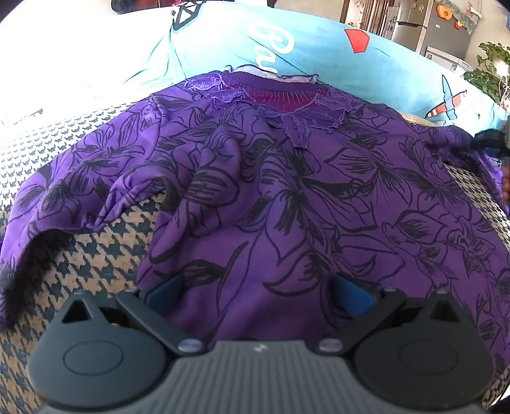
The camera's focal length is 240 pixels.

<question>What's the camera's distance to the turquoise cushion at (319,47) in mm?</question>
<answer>342 millimetres.</answer>
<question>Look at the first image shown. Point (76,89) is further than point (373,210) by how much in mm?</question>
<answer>96 millimetres.</answer>
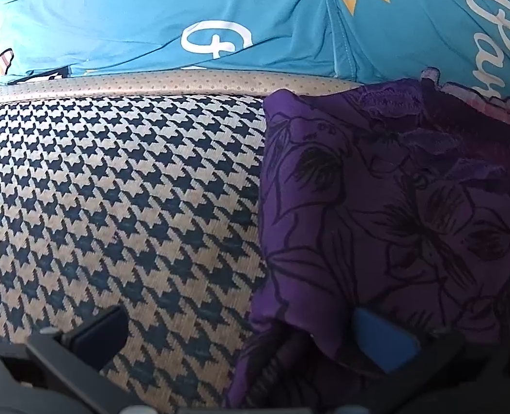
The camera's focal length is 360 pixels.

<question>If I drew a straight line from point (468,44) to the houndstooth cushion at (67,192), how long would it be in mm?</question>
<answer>385 millimetres.</answer>
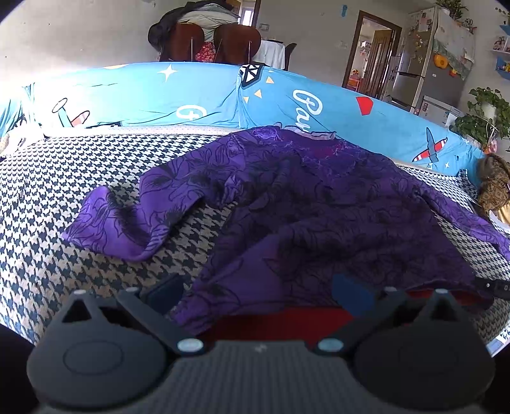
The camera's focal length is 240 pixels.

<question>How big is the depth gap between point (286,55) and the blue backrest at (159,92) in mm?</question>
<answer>1387 millimetres.</answer>
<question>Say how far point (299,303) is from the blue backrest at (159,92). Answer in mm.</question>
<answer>562 millimetres.</answer>
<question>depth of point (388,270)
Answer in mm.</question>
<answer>282 millimetres.</answer>
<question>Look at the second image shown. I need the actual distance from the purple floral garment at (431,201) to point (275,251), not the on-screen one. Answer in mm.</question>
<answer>110 millimetres.</answer>
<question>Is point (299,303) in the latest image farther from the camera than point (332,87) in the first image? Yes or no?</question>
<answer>No.</answer>
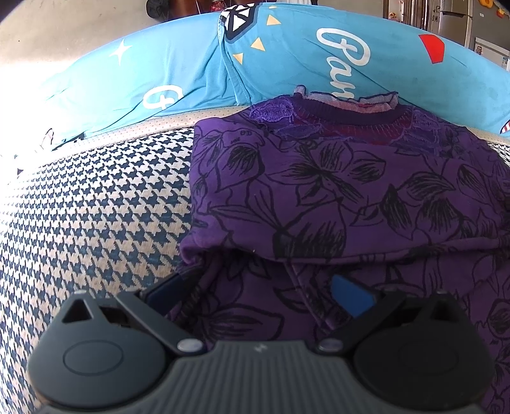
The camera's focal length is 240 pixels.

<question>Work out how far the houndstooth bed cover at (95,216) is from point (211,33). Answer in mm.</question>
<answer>300 millimetres.</answer>
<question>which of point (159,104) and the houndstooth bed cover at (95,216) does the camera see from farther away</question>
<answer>Point (159,104).</answer>
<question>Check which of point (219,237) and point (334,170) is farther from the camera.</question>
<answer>Point (334,170).</answer>
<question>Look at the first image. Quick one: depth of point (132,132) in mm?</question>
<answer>247 millimetres.</answer>
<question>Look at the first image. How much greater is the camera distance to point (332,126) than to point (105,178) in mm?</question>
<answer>107 millimetres.</answer>
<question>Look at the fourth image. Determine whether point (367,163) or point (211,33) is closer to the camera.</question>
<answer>Point (367,163).</answer>
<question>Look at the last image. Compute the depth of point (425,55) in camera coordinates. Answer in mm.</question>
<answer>246 millimetres.</answer>
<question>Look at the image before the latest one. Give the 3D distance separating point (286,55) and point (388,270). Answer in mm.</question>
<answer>2307 millimetres.</answer>
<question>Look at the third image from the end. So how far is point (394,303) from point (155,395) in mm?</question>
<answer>128 millimetres.</answer>
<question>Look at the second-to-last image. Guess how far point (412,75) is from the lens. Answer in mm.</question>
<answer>1777 millimetres.</answer>
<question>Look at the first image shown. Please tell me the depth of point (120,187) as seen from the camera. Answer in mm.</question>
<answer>178 millimetres.</answer>
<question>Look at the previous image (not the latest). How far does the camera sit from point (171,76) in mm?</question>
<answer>483 millimetres.</answer>
